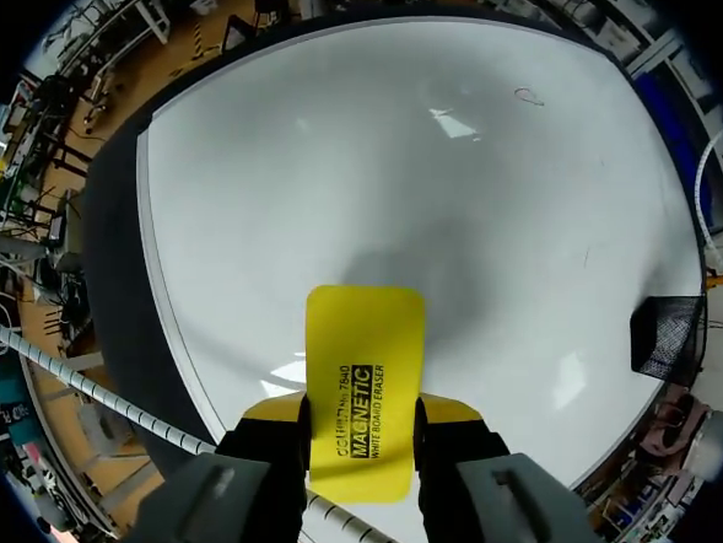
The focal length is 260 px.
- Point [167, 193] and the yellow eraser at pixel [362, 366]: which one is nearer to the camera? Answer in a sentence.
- Between point [167, 193] and the yellow eraser at pixel [362, 366], the one closer to the camera is the yellow eraser at pixel [362, 366].
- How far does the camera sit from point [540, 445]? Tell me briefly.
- Point [540, 445] lies at roughly 15 centimeters from the camera.
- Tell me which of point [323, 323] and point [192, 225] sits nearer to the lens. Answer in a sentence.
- Of point [323, 323] and point [192, 225], the one in front from the camera's view is point [323, 323].
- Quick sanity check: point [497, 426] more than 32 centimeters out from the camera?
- No
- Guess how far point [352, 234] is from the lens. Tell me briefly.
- The camera sees point [352, 234] at a depth of 16 centimeters.
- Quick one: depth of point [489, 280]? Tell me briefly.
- The camera's distance to point [489, 280] comes out to 16 centimeters.
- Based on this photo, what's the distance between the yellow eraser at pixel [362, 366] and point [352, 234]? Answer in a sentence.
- Measured point to point, the yellow eraser at pixel [362, 366] and point [352, 234] are 9 centimeters apart.
